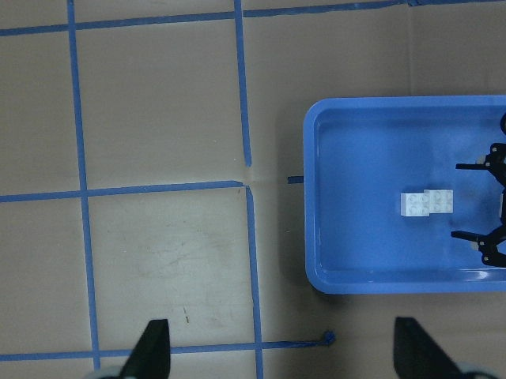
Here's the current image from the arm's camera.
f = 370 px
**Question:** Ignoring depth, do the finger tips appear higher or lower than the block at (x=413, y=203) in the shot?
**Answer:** Lower

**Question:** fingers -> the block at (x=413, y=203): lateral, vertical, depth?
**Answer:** 20.4cm right / 0.1cm up / 34.9cm forward

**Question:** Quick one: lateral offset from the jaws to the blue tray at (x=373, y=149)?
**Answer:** 15.4cm right

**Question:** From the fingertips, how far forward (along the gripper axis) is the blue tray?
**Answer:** Approx. 37.5cm

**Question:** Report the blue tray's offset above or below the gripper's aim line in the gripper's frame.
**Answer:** 7.5cm up

